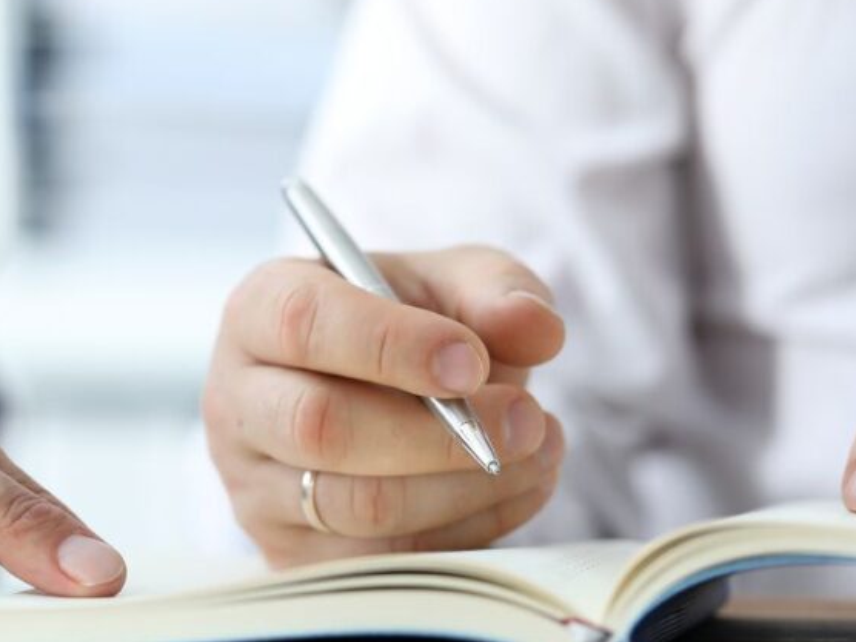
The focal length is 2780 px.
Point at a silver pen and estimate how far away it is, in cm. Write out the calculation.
Pixel: (376, 284)
Edge pixels: (288, 180), (499, 473)
Apparent span = √((499 - 288)² + (473 - 180)²) = 361 px
True span ≈ 10.8 cm
Distance = focal length × true span / apparent span = 2780 × 10.8 / 361 = 83.2 cm
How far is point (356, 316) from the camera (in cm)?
78.8
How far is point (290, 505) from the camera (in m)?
0.888
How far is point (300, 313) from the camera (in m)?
0.804
